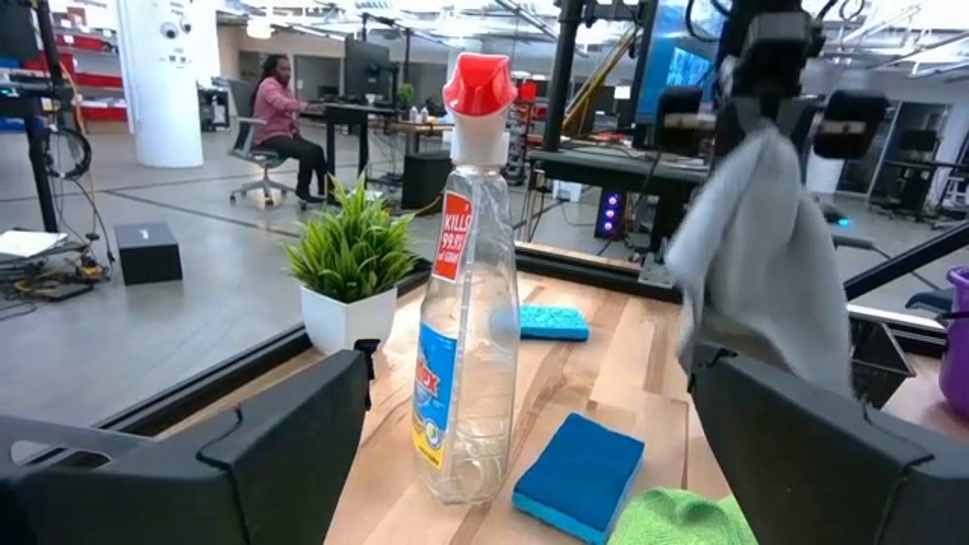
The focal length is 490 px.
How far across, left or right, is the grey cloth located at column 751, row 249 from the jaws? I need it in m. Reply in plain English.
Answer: The left/right gap between the gripper fingers and the grey cloth measures 0.120 m to the right.
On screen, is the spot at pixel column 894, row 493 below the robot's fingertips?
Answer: Yes.
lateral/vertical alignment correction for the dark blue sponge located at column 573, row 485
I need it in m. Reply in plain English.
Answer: To face the dark blue sponge located at column 573, row 485 head-on, the hand should translate 0.044 m to the right and 0.182 m down.
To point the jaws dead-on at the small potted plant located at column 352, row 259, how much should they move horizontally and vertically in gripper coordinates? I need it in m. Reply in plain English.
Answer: Aligning the claw with the small potted plant located at column 352, row 259 in the tool frame takes 0.132 m to the left and 0.077 m down.
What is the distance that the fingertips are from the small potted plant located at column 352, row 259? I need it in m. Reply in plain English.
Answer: Straight-line range from the fingertips to the small potted plant located at column 352, row 259: 0.349 m.
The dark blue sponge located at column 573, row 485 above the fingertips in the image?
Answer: No.
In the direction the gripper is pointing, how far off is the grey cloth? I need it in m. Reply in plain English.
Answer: The forward offset of the grey cloth from the gripper's fingertips along the tool axis is 0.137 m.
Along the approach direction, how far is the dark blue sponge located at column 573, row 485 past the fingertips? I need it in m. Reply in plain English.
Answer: The remaining forward travel before the fingers are even with the dark blue sponge located at column 573, row 485 is 0.158 m.
